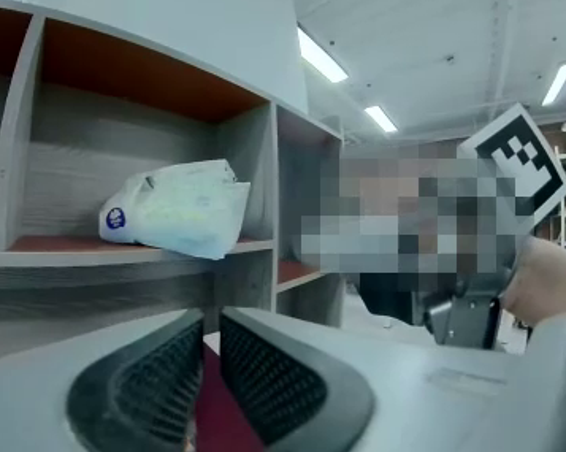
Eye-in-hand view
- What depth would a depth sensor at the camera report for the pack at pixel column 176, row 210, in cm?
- Approx. 19.5 cm.
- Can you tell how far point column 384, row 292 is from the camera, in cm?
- Approx. 21.4 cm.
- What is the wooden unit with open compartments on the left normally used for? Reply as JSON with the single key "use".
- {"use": "storing or displaying items"}
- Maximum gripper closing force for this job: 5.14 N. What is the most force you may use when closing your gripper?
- The maximum gripper closing force is 5.14 N.
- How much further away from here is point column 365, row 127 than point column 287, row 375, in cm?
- Approx. 443.2 cm.
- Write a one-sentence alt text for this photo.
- A robot gripper points toward an open shelving unit holding a pale plastic package, with a pixelated area and a black-and-white marker to the right.
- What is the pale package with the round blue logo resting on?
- A shelf of the wooden unit
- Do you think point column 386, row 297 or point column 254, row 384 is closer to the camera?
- Point column 254, row 384.
